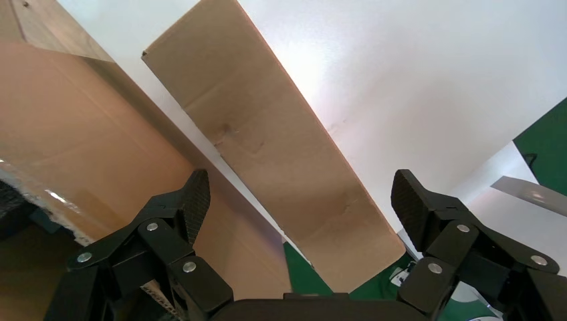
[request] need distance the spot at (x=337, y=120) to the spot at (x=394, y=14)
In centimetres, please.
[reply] 15.9 centimetres
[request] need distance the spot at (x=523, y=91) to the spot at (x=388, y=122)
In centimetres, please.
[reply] 23.1 centimetres
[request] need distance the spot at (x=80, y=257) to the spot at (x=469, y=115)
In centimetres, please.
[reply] 52.1 centimetres
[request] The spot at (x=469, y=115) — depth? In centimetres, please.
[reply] 45.6 centimetres
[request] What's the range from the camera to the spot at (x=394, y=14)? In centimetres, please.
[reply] 38.7 centimetres
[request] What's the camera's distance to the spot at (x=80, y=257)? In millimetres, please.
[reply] 92 millimetres
